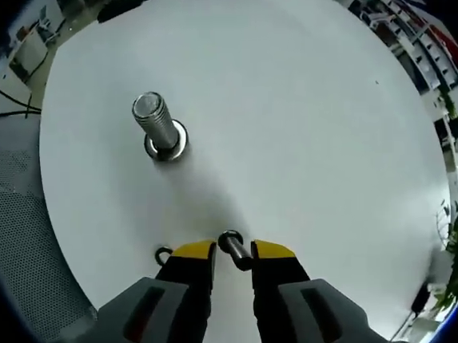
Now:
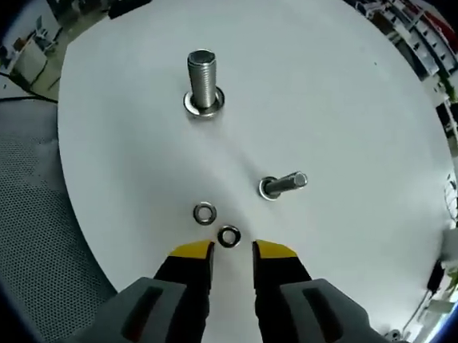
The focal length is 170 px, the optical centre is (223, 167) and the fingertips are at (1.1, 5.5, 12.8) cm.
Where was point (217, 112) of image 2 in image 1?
[182, 152]
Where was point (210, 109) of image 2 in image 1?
[173, 151]
